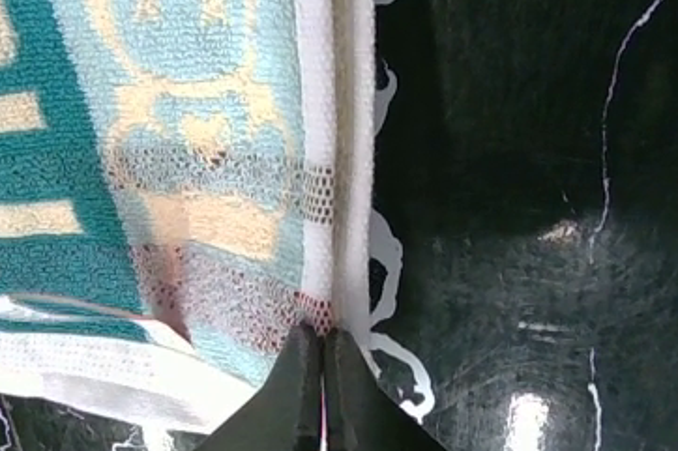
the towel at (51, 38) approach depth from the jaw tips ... 2.2 inches.
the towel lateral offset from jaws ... Left by 2.3 inches.
